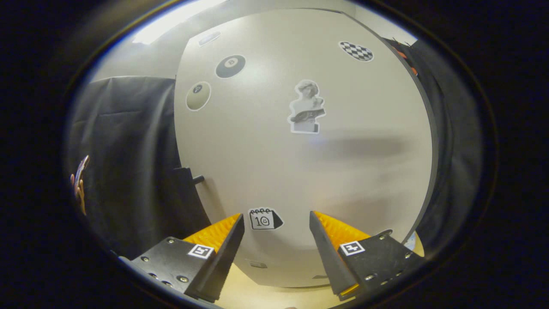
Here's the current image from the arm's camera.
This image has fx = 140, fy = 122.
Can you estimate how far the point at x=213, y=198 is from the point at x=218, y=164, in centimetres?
5.2 centimetres
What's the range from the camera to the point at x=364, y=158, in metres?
0.115 metres
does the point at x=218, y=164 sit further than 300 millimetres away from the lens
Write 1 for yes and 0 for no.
0
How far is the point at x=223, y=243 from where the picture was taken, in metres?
0.075 metres
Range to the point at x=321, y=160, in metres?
0.125 metres
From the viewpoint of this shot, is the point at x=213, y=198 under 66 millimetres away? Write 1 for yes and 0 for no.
0
